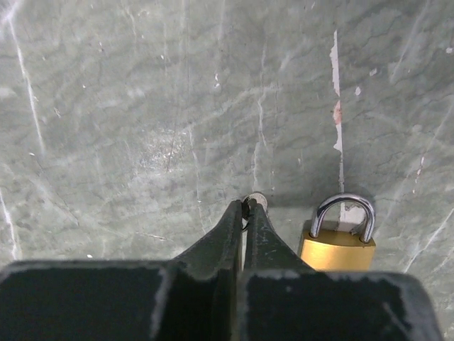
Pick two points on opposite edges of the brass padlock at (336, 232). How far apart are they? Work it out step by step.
Physical size ≈ 3.4 cm
Endpoints: (304, 232), (372, 232)
Size in the image = 372 - 304 = 68 px
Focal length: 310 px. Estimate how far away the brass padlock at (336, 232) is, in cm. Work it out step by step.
Depth = focal length × physical size / size in the image = 310 × 3.4 / 68 = 15.5 cm
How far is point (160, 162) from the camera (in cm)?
14.8
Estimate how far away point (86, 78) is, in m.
0.130
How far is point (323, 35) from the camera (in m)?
0.117
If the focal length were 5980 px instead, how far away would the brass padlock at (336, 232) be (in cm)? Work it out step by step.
Depth = focal length × physical size / size in the image = 5980 × 3.4 / 68 = 299.0 cm
